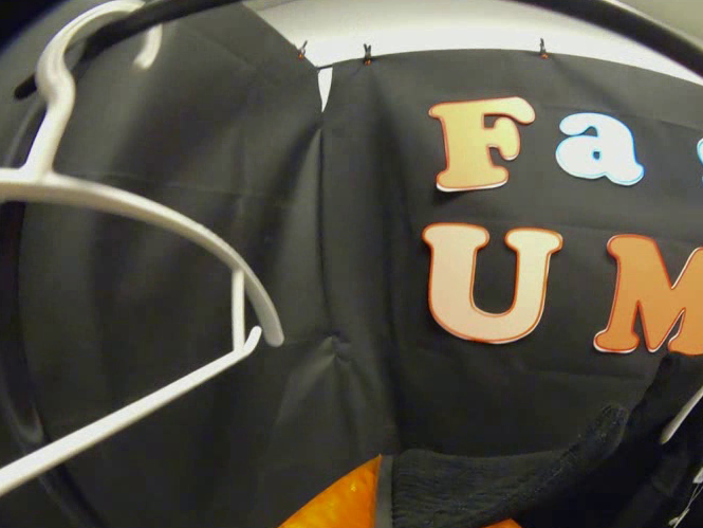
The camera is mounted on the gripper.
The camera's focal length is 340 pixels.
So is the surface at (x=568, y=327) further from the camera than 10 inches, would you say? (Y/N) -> Y.
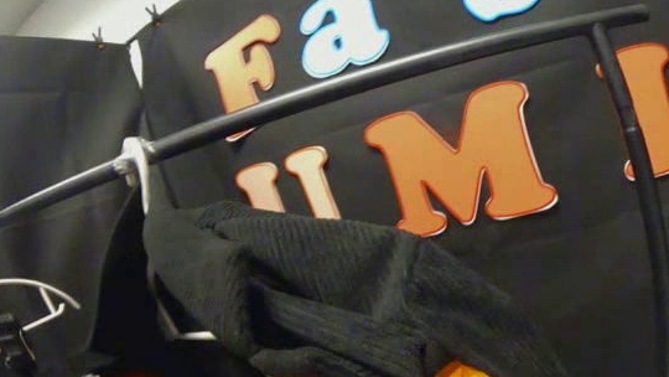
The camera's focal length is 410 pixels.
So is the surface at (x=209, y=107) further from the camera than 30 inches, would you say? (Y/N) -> Y.
